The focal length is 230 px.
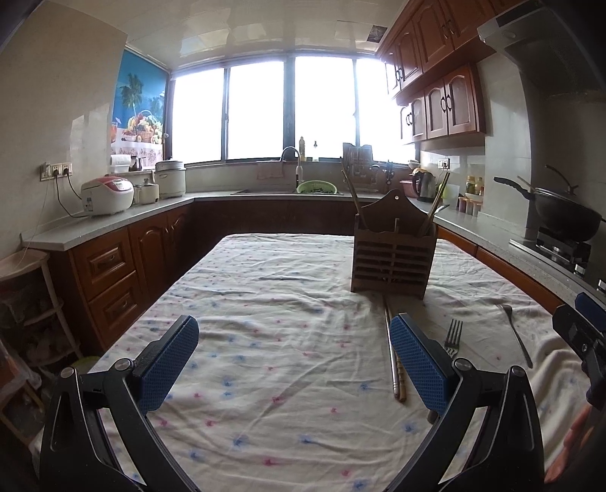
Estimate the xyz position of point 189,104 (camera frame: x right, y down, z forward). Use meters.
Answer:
(-1.115, -1.573, 2.027)

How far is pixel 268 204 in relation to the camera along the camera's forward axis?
155.7 cm

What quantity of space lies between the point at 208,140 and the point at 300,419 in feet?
8.281

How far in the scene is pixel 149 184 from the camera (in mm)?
1318

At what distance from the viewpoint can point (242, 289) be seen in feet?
1.372

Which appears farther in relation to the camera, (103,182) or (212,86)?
(212,86)

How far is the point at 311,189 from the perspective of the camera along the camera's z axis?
1827 mm

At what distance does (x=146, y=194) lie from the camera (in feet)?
4.304

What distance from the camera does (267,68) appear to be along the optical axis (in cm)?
188.5

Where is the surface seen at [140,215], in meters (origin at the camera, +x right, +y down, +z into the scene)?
(-0.772, -0.170, 1.007)

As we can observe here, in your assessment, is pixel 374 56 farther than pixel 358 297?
Yes

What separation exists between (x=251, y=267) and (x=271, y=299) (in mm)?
155

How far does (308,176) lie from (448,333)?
187.3 cm

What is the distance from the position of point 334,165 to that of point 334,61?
1.201 metres

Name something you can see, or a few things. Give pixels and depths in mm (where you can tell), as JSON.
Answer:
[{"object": "fork", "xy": [453, 337], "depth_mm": 258}, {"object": "slatted wooden utensil holder", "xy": [394, 257], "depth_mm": 371}, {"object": "white floral cloth", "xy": [265, 303], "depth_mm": 372}, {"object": "sink", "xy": [292, 189]}, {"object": "rice cooker", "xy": [108, 195], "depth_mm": 928}, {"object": "spoon", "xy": [515, 333]}]

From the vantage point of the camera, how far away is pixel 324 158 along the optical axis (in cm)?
201.2

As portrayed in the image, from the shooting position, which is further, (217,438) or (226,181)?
(226,181)

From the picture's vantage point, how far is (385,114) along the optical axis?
1940 mm
